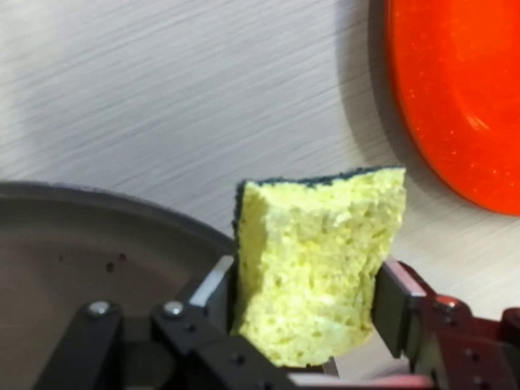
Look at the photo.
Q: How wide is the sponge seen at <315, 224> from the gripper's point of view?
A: 45 mm
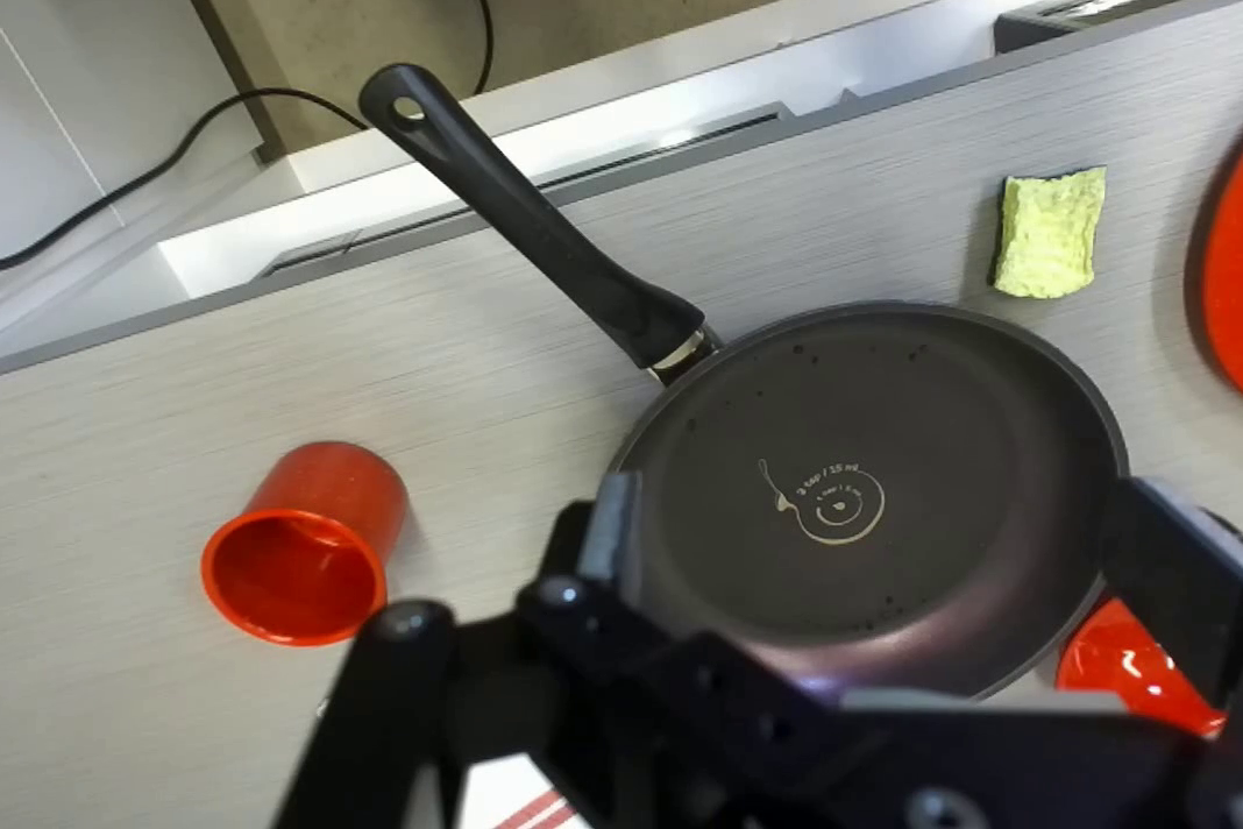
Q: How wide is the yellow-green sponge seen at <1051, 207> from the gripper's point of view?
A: 47 mm
